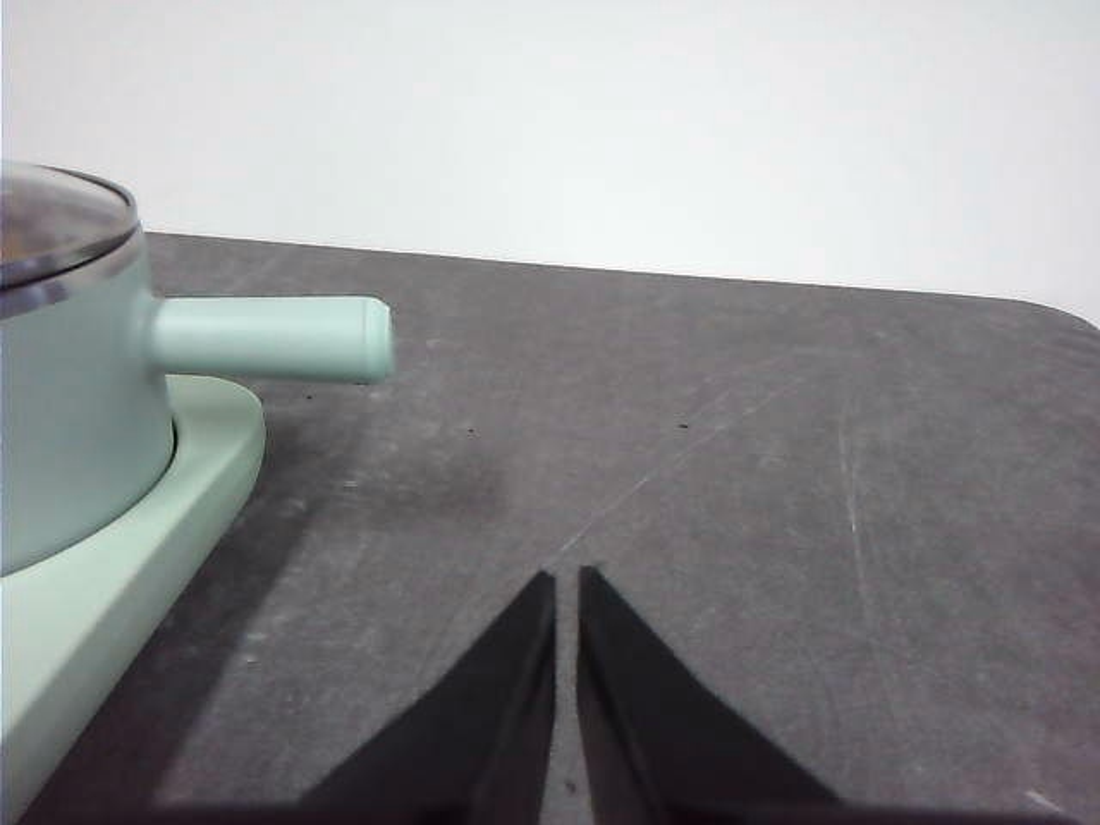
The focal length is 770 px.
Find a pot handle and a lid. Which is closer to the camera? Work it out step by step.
Pot handle: at (311, 339), depth ≈ 26.5 cm
Lid: at (55, 231), depth ≈ 23.9 cm
Compare the depths: 23.9 < 26.5
Closer to the camera: lid
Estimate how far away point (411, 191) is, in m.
0.705
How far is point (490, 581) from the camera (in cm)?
33.5
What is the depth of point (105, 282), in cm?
24.2
